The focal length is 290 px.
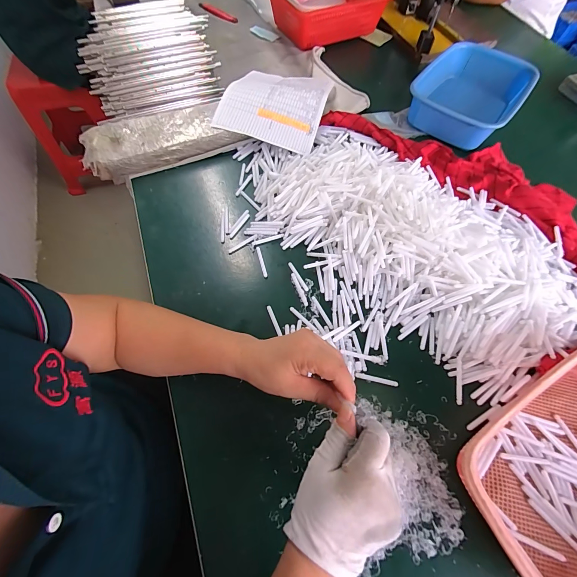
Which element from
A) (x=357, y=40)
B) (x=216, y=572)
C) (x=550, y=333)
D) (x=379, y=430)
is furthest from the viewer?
(x=357, y=40)

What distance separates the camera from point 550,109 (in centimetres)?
75.1

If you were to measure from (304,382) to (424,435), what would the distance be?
20.0 centimetres

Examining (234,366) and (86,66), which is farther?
(86,66)

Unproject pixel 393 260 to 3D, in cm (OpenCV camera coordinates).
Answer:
(17.0, -4.6, 47.1)

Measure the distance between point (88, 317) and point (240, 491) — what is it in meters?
0.268

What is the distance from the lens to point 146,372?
0.372 metres

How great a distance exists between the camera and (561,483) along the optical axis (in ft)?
1.138

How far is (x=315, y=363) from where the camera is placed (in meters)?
0.282

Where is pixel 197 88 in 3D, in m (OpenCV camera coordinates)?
(-0.193, -0.426, 0.615)

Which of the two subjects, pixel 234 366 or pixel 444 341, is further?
pixel 444 341

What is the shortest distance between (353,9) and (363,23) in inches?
2.52

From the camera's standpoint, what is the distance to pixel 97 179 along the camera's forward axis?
135.0 cm

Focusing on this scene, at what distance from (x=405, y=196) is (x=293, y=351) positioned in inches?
13.77

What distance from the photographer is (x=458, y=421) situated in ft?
1.258

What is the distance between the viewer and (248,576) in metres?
0.304

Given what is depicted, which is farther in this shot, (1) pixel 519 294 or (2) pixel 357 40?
(2) pixel 357 40

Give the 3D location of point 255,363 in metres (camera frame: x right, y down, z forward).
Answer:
(-0.035, 0.079, 0.304)

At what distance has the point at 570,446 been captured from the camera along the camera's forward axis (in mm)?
367

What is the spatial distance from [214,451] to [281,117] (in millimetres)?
610

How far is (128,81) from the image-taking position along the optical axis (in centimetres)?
57.5

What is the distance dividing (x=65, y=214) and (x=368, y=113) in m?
1.409

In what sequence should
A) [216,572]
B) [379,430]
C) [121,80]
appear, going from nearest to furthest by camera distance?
[379,430] < [216,572] < [121,80]
